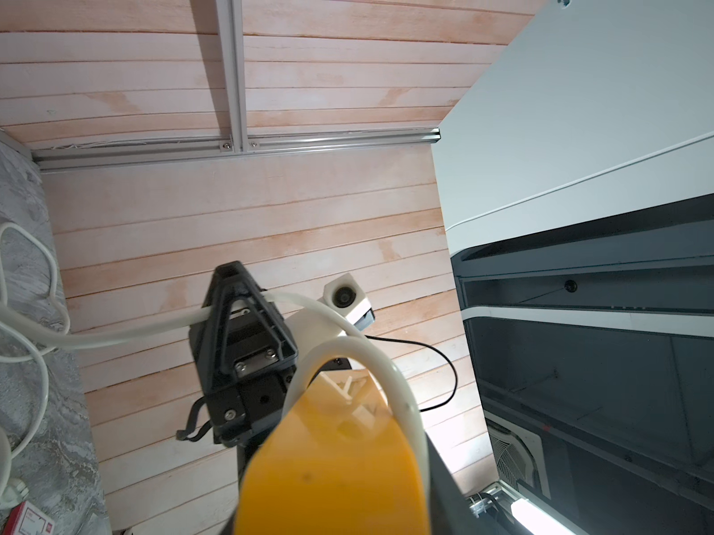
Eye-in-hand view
Question: The spot at pixel (x=431, y=192) further away than the spot at pixel (x=574, y=262)? Write 1 for yes and 0 for no.
Answer: 0

Question: In this photo, does the spot at pixel (x=323, y=226) lie less than 40 centimetres from the point the shot was taken from? Write 1 for yes and 0 for no.
Answer: 0

Question: What is the depth value of the spot at pixel (x=185, y=210)?
Answer: Roughly 68 centimetres.

Question: Quick one: the spot at pixel (x=587, y=450) or the spot at pixel (x=80, y=396), which is farther out from the camera?
Answer: The spot at pixel (x=587, y=450).

Question: How far into the scene is the spot at pixel (x=426, y=413), counting from the camera?
Answer: Roughly 85 centimetres.

Question: Taking depth into account, what's the distance between the spot at pixel (x=323, y=226) and the spot at pixel (x=587, y=450)?
Answer: Roughly 236 centimetres.

